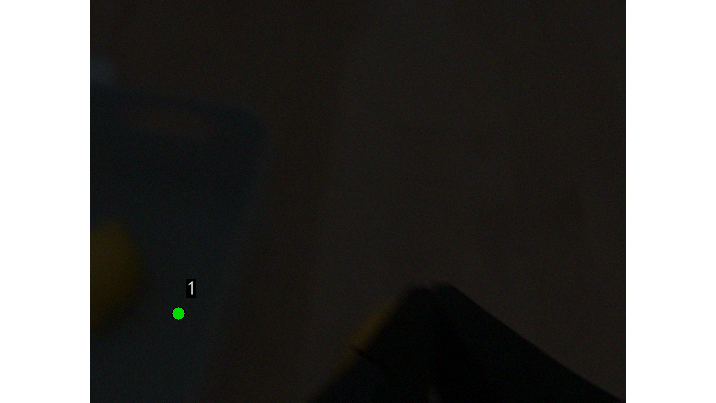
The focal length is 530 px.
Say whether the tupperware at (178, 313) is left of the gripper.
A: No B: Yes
B: Yes
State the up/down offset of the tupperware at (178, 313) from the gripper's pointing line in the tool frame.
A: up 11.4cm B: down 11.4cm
B: down 11.4cm
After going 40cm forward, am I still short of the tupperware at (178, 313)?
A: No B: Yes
A: No
